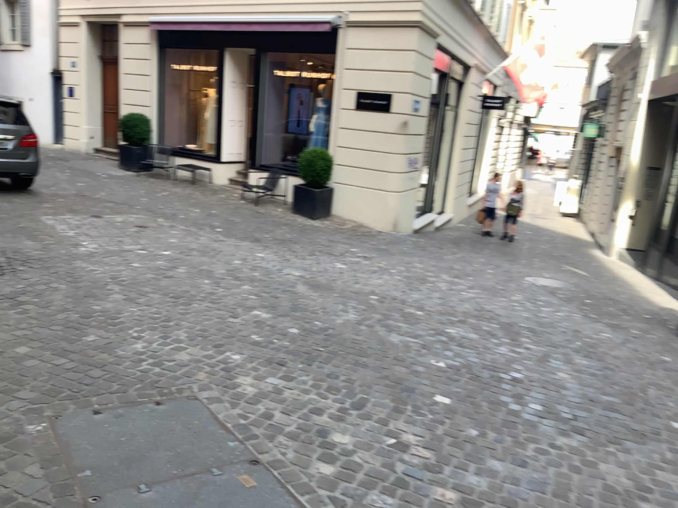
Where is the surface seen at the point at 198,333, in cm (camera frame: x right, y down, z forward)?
(-94, 55, 395)

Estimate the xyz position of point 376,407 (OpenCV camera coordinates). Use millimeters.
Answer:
(236, 848, 3121)

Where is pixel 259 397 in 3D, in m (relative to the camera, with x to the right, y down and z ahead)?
(-0.40, 0.78, 3.08)

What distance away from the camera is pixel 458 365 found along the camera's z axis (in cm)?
400

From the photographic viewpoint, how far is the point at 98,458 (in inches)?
91.0

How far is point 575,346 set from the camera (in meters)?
4.92

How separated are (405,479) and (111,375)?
5.60 ft

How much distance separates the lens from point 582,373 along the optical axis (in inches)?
166

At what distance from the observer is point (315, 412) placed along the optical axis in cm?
296

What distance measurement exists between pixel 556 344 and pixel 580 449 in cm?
211

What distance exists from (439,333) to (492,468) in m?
2.14

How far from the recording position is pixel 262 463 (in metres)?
2.43

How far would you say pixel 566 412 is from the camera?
133 inches

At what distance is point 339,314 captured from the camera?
486cm

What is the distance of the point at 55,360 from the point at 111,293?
1449 millimetres

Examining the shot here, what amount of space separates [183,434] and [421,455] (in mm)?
1115

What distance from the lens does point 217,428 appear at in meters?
2.68
